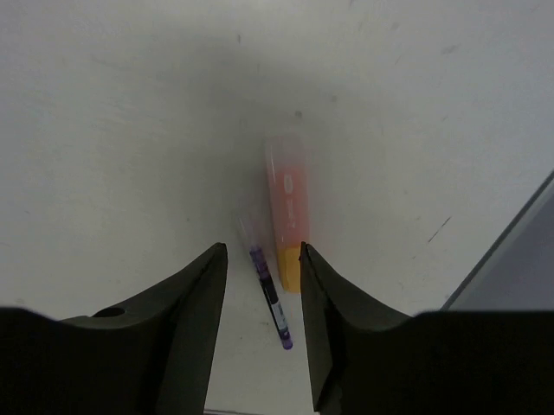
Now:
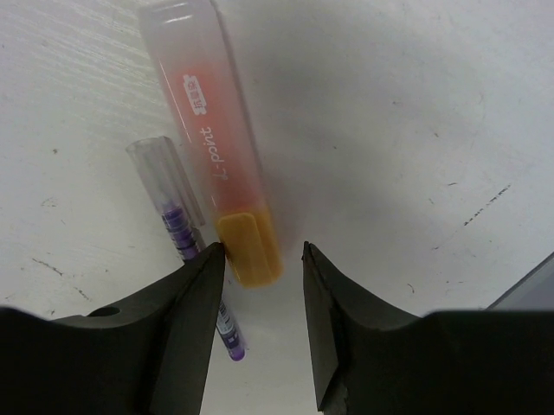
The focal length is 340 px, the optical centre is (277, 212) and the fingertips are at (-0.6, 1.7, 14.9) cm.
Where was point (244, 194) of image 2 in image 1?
[300, 234]
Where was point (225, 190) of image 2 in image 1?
[292, 234]
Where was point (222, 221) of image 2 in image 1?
[287, 252]
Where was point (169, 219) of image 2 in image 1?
[254, 254]
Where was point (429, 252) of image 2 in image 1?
[410, 260]
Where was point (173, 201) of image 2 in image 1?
[257, 244]
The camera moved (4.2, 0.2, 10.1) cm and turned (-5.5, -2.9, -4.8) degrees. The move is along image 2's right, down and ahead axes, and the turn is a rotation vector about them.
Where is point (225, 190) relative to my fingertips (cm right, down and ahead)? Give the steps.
Same point in image 1: (292, 234)
Lens distortion: small
Corrected for the turn = (292, 234) rotated by (5.5, 2.9, 4.8) degrees = (309, 203)
Shift in x = 309 − 225 = 84 px
Pixels from centre = 309 − 277 = 32 px
Depth = (focal length × move right − pixels from centre × move ahead) / shift = (340 × 4.2 − 32 × 10.1) / 84 = (1428 − 323.2) / 84 = 1104.8 / 84 = 13.2 cm
Right of the camera = (x − centre x) × depth / focal length = (225 − 277) × 13.2 / 340 = -2.0 cm
Down from the camera = (y − centre y) × depth / focal length = (190 − 212) × 13.2 / 340 = -0.9 cm
From the fingertips = (right, down, depth) − fingertips = (-2.0, -0.9, 13.2) − (-0.6, 1.7, 14.9) = (-1.4, -2.6, -1.7) cm
Between the fingers? no
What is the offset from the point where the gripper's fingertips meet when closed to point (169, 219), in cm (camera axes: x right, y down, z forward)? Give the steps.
Same point in image 1: (254, 254)
Lens distortion: small
Corrected for the turn = (254, 254) rotated by (5.5, 2.9, 4.8) degrees = (269, 220)
Shift in x = 269 − 169 = 100 px
Pixels from centre = 269 − 277 = -8 px
Depth = (focal length × move right − pixels from centre × move ahead) / shift = (340 × 4.2 − (-8) × 10.1) / 100 = (1428 − (-80.8)) / 100 = 1508.8 / 100 = 15.1 cm
Right of the camera = (x − centre x) × depth / focal length = (169 − 277) × 15.1 / 340 = -4.8 cm
Down from the camera = (y − centre y) × depth / focal length = (219 − 212) × 15.1 / 340 = 0.3 cm
From the fingertips = (right, down, depth) − fingertips = (-4.8, 0.3, 15.1) − (-0.6, 1.7, 14.9) = (-4.2, -1.4, 0.2) cm
Between the fingers? maybe
